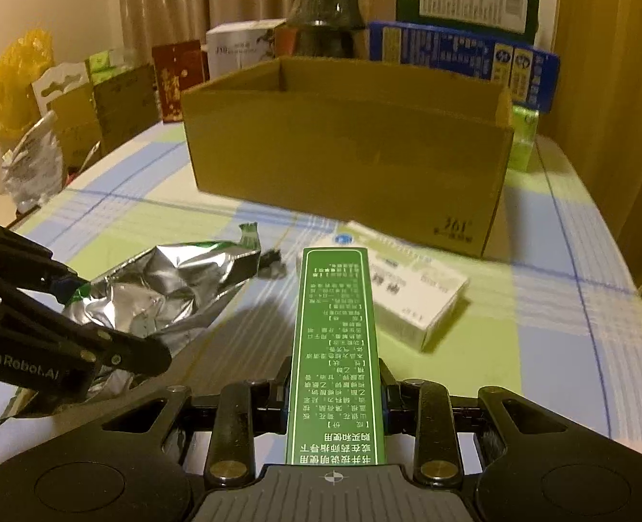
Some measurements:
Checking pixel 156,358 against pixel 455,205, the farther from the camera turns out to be pixel 455,205.
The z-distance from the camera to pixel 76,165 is 1.080 m.
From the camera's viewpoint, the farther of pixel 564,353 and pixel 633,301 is pixel 633,301.
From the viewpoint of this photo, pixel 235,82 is 0.413 m away.
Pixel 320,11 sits 0.434 m from the camera.
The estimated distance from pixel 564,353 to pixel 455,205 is 0.154 m.
